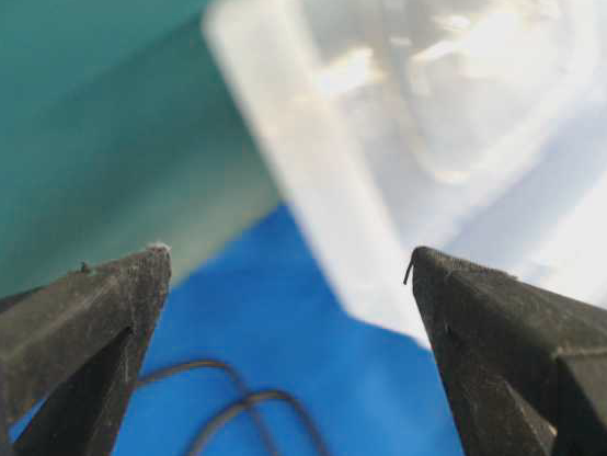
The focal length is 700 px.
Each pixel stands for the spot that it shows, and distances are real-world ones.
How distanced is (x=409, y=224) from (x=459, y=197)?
4.1 cm

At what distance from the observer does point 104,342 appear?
0.415 ft

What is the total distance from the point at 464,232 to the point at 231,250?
5.27 inches

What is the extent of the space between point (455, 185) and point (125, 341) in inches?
12.29

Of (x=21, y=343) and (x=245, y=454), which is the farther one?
(x=245, y=454)

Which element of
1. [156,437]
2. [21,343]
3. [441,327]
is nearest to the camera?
[21,343]

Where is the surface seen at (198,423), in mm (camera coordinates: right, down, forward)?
(-54, 101, 357)

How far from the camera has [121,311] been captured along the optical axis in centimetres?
13.3

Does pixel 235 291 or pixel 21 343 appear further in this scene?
pixel 235 291

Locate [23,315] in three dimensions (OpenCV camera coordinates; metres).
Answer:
(-0.044, 0.014, 0.109)

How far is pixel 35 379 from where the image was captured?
98 mm

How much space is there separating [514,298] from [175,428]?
269 millimetres

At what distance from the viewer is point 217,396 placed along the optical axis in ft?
1.187

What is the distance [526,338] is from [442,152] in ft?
1.060

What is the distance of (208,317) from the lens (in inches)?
14.61

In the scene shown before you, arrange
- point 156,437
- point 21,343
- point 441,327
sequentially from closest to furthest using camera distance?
point 21,343, point 441,327, point 156,437

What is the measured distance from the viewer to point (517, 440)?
12.6 centimetres

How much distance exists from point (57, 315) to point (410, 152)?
0.316 m

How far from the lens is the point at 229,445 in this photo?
0.358m

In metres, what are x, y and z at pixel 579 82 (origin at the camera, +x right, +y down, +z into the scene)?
(0.184, -0.097, 0.471)

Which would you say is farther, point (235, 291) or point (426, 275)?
point (235, 291)

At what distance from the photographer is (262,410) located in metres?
0.367

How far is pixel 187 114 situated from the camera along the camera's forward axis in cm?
28.4
